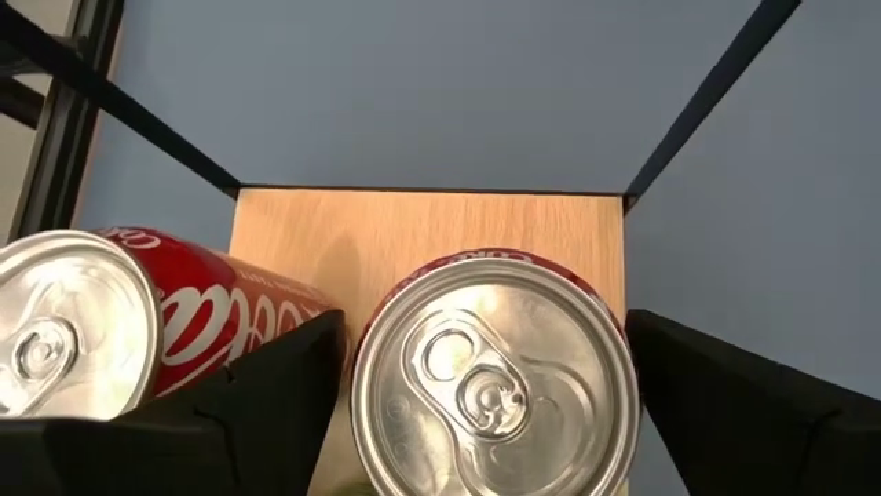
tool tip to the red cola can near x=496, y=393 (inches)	1.0
